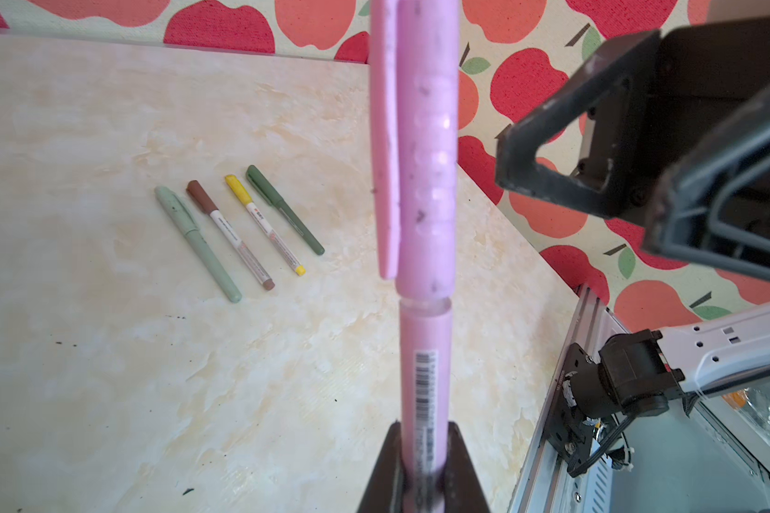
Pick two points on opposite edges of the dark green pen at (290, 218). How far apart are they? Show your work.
Actual size ≈ 13.6 cm
Opposite edges: (247, 168), (321, 254)
Size in the image = √((321 − 247)² + (254 − 168)²) = 113 px
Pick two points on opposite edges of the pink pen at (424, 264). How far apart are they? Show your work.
Actual size ≈ 1.5 cm
Opposite edges: (379, 264), (454, 264)
Size in the image = 454 − 379 = 75 px
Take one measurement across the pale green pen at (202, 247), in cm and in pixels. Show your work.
Actual size ≈ 13.7 cm
Opposite edges: (159, 186), (240, 299)
Size in the image = √((240 − 159)² + (299 − 186)²) = 139 px
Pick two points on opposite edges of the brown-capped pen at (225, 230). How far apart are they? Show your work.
Actual size ≈ 14.2 cm
Opposite edges: (189, 182), (270, 289)
Size in the image = √((270 − 189)² + (289 − 182)²) = 134 px
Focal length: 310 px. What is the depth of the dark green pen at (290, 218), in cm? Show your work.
Distance from the camera = focal length × actual size ÷ size in the image = 310 × 13.6 ÷ 113 = 37.3 cm
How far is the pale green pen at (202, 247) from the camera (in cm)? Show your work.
Distance from the camera = focal length × actual size ÷ size in the image = 310 × 13.7 ÷ 139 = 30.6 cm
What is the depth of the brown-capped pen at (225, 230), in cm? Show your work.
Distance from the camera = focal length × actual size ÷ size in the image = 310 × 14.2 ÷ 134 = 32.9 cm
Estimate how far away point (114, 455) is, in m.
0.211
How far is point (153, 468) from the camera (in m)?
0.217
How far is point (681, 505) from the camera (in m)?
0.476
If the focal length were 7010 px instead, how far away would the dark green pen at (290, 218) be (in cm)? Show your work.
Distance from the camera = focal length × actual size ÷ size in the image = 7010 × 13.6 ÷ 113 = 843.7 cm
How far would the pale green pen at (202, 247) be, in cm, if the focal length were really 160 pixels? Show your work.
Distance from the camera = focal length × actual size ÷ size in the image = 160 × 13.7 ÷ 139 = 15.8 cm
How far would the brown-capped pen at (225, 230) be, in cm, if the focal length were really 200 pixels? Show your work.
Distance from the camera = focal length × actual size ÷ size in the image = 200 × 14.2 ÷ 134 = 21.2 cm
